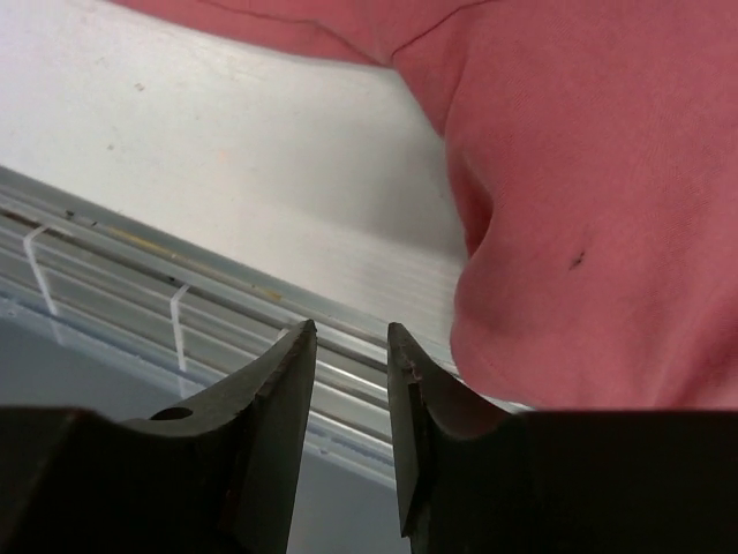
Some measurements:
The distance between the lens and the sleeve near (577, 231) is 14.6 cm.
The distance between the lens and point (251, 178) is 18.5 cm.
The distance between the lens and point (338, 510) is 33.7 cm.
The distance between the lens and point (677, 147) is 13.1 cm.
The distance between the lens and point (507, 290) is 16.4 cm.
